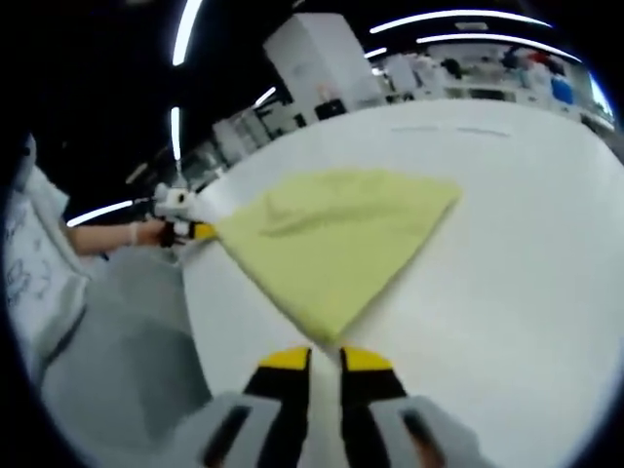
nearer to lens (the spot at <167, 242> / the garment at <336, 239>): The garment at <336, 239>
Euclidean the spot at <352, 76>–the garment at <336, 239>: 312.5 centimetres
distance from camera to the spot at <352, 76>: 207.9 centimetres
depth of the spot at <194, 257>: 37.2 centimetres
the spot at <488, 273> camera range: 10.9 centimetres
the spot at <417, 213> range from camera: 17.9 centimetres
